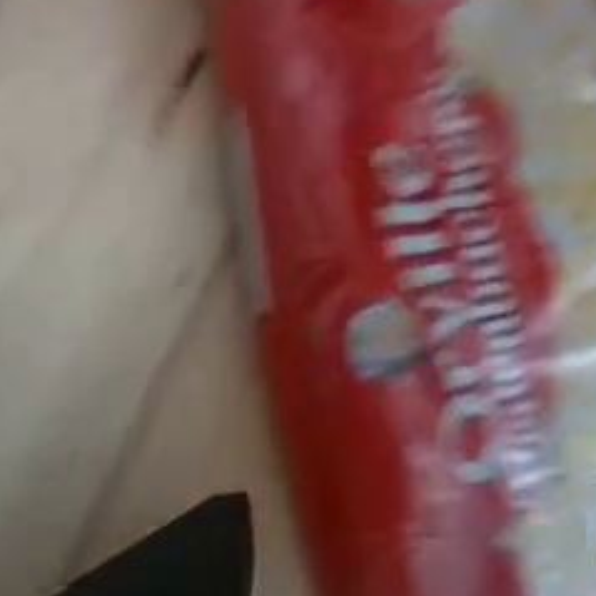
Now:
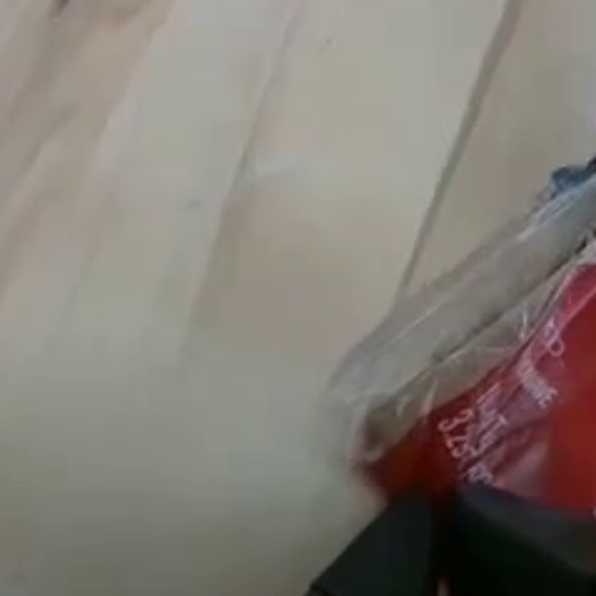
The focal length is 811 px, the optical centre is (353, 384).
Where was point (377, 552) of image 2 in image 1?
on the gripper
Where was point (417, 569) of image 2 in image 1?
on the gripper
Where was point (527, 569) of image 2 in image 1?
on the gripper
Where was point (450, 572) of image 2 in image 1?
on the gripper
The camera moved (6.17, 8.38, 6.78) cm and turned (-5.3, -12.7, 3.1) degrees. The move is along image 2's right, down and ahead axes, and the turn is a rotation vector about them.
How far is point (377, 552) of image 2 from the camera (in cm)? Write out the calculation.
Same point in image 1: it moves with the camera, so can't triangulate
Depth by eye ≈ 8.2 cm
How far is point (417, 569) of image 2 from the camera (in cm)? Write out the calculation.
Same point in image 1: it moves with the camera, so can't triangulate
Depth by eye ≈ 7.8 cm
